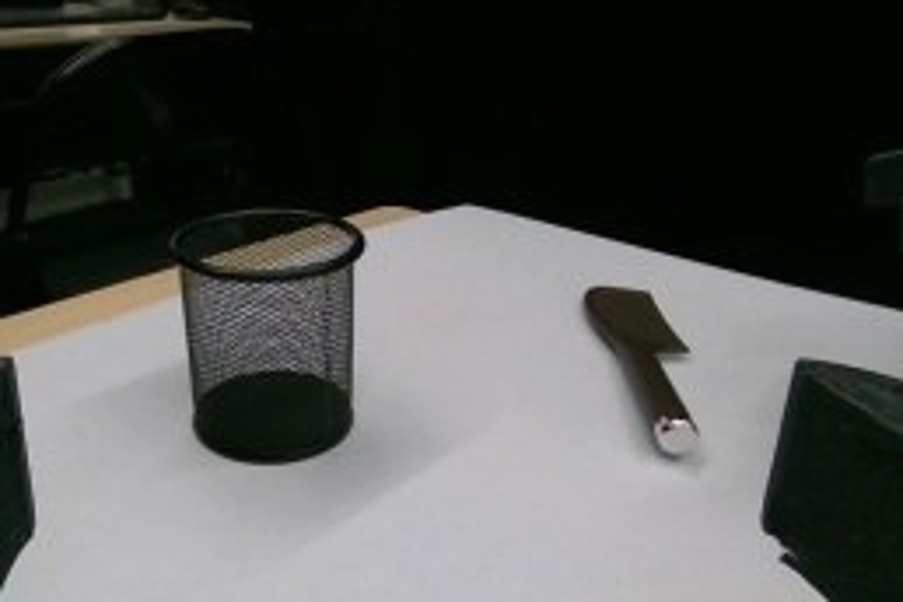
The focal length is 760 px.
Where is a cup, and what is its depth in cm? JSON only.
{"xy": [271, 320], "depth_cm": 32.9}
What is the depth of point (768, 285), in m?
0.567
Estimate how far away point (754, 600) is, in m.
0.290
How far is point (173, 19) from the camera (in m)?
1.511
